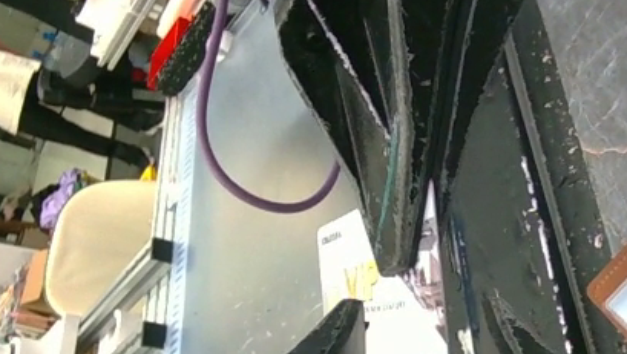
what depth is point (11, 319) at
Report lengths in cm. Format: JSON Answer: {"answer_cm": 333.1}
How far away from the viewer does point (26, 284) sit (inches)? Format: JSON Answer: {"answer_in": 126.8}
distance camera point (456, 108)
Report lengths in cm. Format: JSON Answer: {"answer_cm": 16.2}
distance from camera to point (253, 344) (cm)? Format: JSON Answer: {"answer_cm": 58.5}
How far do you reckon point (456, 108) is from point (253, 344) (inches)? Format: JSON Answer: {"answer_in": 18.2}
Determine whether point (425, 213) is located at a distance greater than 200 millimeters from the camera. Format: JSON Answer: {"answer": false}
